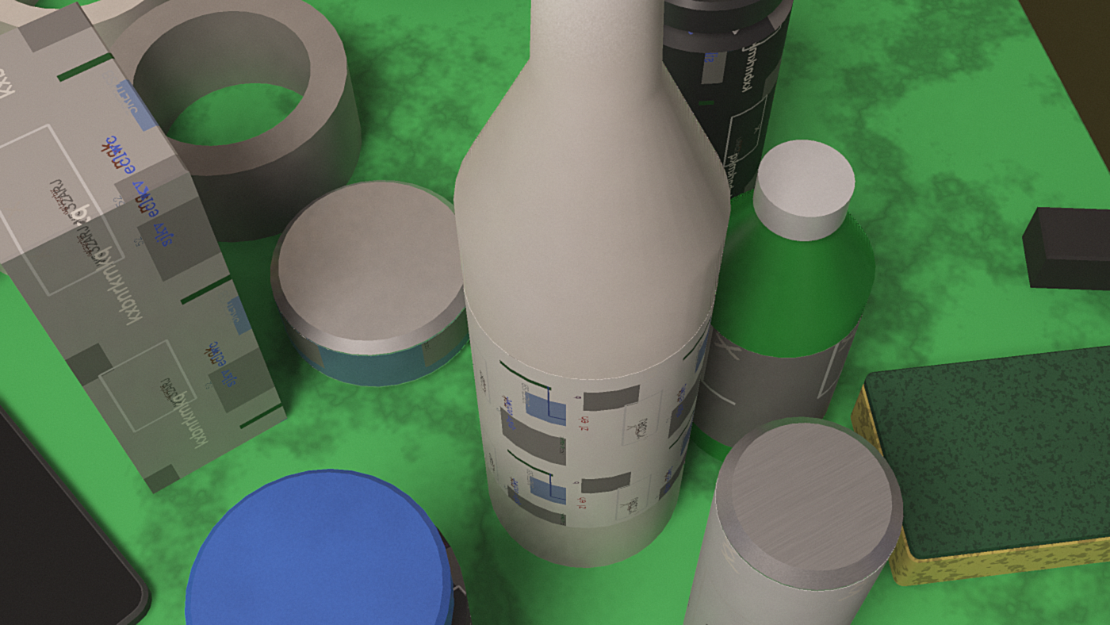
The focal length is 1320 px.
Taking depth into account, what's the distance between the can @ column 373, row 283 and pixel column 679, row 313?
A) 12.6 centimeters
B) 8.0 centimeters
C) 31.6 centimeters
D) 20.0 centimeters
D
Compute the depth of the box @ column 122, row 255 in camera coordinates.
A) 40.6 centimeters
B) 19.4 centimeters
A
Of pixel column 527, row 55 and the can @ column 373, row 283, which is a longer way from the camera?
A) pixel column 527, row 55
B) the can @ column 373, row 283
A
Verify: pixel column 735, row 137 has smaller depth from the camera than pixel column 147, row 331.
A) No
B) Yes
A
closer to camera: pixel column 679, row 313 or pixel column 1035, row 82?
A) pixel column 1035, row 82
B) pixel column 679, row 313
B
